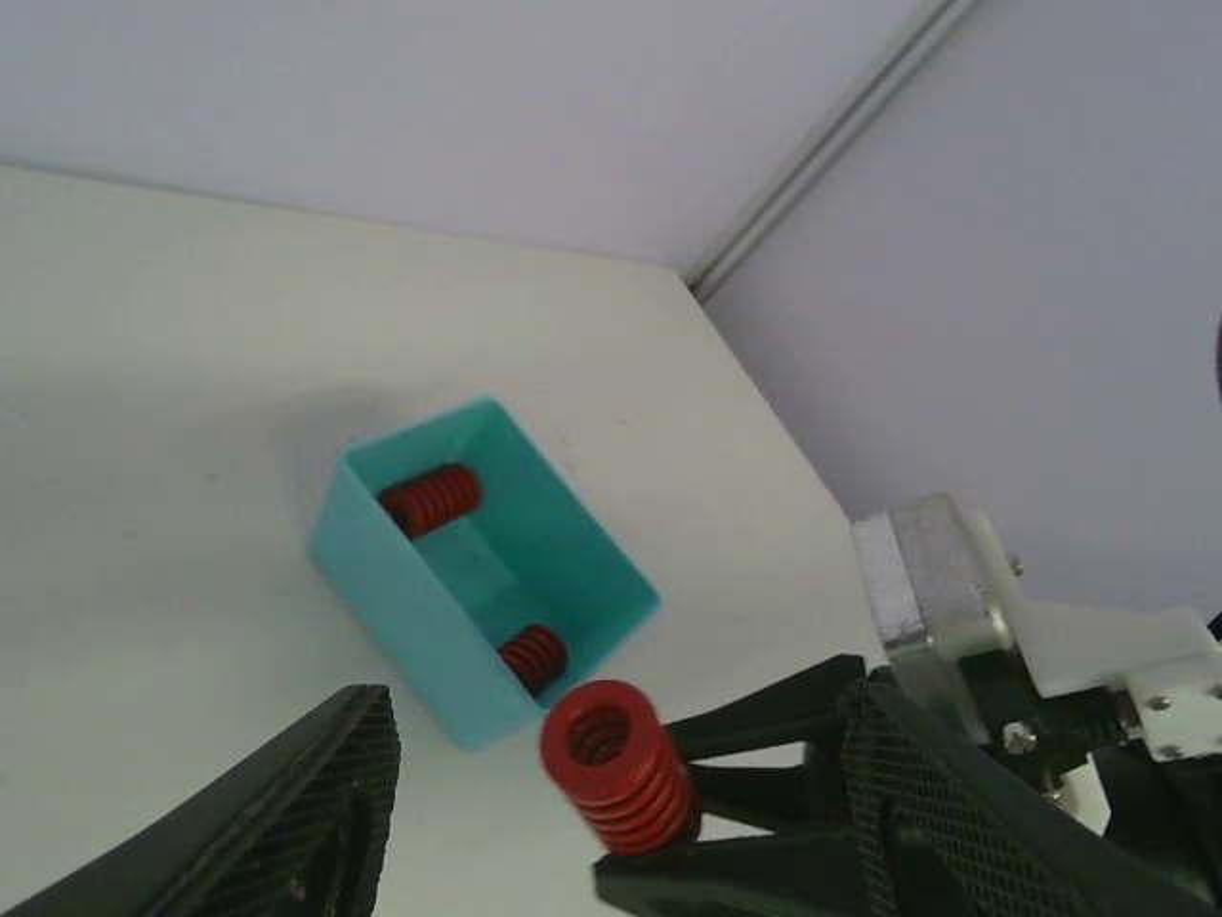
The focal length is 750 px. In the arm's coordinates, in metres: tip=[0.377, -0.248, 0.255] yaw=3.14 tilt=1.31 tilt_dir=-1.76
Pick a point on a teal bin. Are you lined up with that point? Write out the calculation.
Teal bin: at (443, 597)
Going straight down, the gripper lands: below the image
Error right in the image ≈ 0.034 m
Error up in the image ≈ 0.138 m
Image right, in the arm's axes = (cos(yaw), sin(yaw)) = (cos(3.14), sin(3.14)) = (-1.000, 0.002)
Image up, in the arm's axes = (-sin(yaw), cos(yaw)) = (-0.002, -1.000)
Move = error right × image right + error up × image up = 0.034 × (-1.000, 0.002) + 0.138 × (-0.002, -1.000) = (-0.034, -0.138) m
Goal = tip + move = (0.377, -0.248) + (-0.034, -0.138) = (0.343, -0.386) m
Distance to move = √((-0.034)² + (-0.138)²) = 0.142 m
Lined up (within 0.02 m)? 0.142 ≥ 0.02, so no
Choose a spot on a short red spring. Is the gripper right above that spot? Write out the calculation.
Short red spring: at (537, 654)
Going straight down, the gripper lands: below the image
Error right in the image ≈ 0.102 m
Error up in the image ≈ 0.156 m
Image right, in the arm's axes = (cos(yaw), sin(yaw)) = (cos(3.14), sin(3.14)) = (-1.000, 0.002)
Image up, in the arm's axes = (-sin(yaw), cos(yaw)) = (-0.002, -1.000)
Move = error right × image right + error up × image up = 0.102 × (-1.000, 0.002) + 0.156 × (-0.002, -1.000) = (-0.102, -0.156) m
Goal = tip + move = (0.377, -0.248) + (-0.102, -0.156) = (0.275, -0.404) m
Distance to move = √((-0.102)² + (-0.156)²) = 0.186 m
Lined up (within 0.02 m)? 0.186 ≥ 0.02, so no
